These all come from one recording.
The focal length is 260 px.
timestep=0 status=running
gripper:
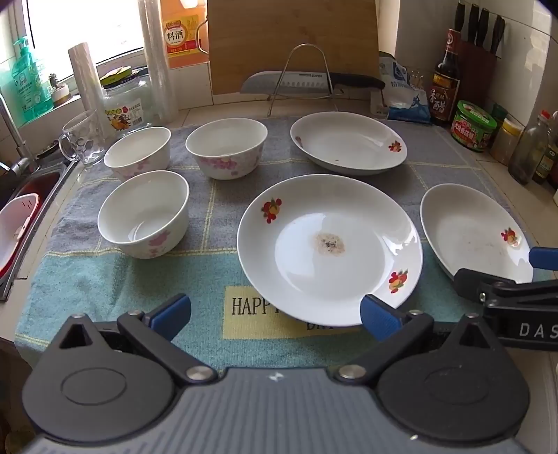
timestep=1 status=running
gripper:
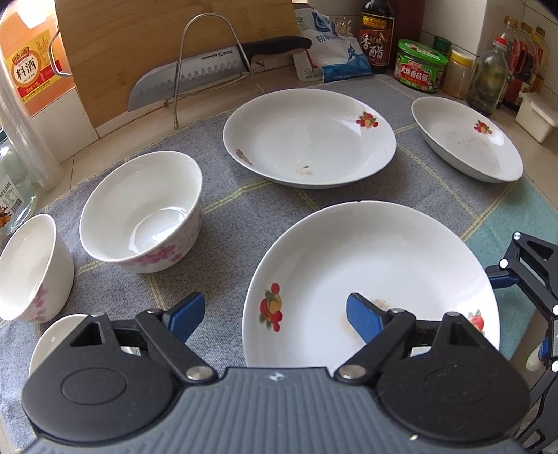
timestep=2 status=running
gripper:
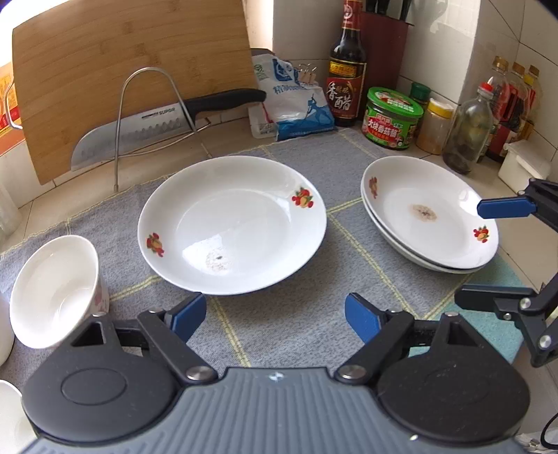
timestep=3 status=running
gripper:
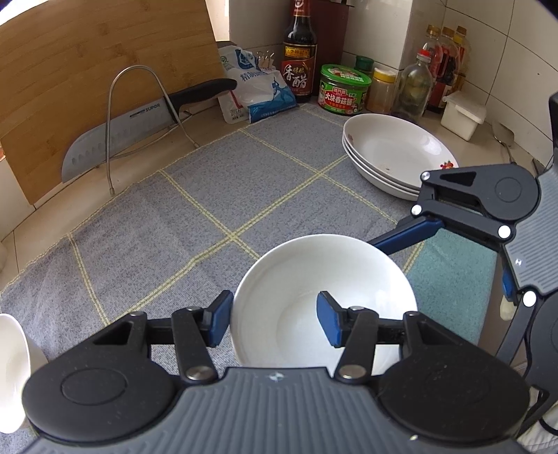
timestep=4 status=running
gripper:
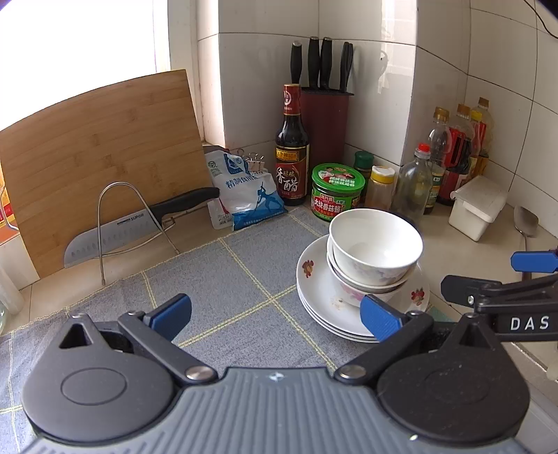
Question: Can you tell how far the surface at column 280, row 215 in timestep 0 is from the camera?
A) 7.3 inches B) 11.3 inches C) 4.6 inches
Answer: B

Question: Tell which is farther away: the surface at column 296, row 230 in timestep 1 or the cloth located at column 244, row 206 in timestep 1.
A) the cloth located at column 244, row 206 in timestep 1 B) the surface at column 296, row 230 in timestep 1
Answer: A

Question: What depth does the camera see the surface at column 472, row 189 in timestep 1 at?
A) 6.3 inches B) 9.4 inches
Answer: B

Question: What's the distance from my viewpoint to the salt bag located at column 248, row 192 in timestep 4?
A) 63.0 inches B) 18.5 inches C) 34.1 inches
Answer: B

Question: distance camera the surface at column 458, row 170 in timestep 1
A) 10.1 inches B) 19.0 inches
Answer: A

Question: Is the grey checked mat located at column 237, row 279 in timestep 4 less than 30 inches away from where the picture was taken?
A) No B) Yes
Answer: B

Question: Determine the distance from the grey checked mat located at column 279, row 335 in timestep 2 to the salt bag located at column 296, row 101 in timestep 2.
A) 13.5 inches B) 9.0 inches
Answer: A

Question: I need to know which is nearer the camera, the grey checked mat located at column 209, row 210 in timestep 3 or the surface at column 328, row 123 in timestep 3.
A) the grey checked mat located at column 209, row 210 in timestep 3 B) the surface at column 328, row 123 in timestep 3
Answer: A

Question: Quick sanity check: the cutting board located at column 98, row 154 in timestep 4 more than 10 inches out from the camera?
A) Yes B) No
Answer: A

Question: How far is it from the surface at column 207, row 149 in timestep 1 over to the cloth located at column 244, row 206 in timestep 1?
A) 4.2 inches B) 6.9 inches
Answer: A

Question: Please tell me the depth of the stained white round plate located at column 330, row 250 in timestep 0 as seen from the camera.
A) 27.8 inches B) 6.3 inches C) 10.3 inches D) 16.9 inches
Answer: C

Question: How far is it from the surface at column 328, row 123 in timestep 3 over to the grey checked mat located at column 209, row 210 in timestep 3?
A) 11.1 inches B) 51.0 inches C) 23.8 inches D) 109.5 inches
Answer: A

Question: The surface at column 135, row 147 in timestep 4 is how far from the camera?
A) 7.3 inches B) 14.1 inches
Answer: B

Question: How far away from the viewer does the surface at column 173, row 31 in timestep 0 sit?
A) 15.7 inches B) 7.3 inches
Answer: A

